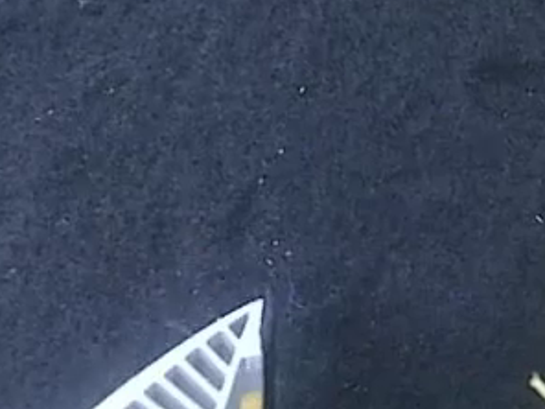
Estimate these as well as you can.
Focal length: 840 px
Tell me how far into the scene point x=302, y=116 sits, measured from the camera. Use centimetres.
16.2 centimetres

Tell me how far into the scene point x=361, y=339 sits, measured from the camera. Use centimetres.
15.3 centimetres

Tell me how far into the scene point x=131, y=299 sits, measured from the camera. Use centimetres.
15.3 centimetres

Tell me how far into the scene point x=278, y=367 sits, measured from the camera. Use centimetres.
15.1 centimetres

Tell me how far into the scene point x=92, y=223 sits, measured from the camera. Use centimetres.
15.6 centimetres

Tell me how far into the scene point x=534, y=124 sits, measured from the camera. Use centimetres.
16.3 centimetres

